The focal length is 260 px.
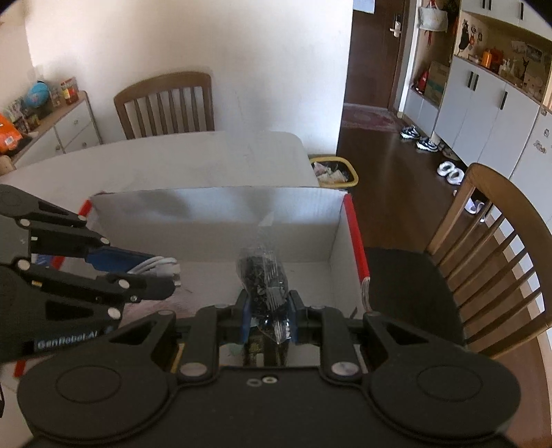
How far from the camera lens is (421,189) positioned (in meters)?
1.60

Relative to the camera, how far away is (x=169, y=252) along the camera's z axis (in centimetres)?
29.5

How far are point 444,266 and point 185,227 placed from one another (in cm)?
74.9

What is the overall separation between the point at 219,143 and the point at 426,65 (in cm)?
261.1

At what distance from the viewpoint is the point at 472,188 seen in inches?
19.68

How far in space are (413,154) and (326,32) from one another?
150.4 cm

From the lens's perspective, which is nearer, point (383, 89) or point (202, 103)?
point (202, 103)

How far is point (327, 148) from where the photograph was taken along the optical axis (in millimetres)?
1270

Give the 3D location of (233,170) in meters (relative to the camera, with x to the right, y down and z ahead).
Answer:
(-0.065, -0.114, 0.433)

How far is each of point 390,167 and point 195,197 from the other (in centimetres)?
187.8

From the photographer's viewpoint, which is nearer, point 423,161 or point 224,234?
point 224,234

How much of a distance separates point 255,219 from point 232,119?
1042mm

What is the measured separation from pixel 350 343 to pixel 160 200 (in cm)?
22.4

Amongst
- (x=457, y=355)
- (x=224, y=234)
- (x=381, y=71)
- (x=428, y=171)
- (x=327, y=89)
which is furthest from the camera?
(x=381, y=71)

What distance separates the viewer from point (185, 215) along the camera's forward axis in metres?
0.25

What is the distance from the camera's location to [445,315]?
0.55 meters

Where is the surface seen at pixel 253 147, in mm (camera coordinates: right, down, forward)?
(-34, -174, 483)

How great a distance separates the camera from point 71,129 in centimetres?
85.4

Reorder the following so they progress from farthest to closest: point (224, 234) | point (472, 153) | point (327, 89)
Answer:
point (472, 153), point (327, 89), point (224, 234)

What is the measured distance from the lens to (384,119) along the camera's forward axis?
2.31m

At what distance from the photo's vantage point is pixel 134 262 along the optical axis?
0.540ft

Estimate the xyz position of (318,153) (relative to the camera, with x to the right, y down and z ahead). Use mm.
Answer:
(255, -438, 1294)

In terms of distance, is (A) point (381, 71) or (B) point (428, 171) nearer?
(B) point (428, 171)
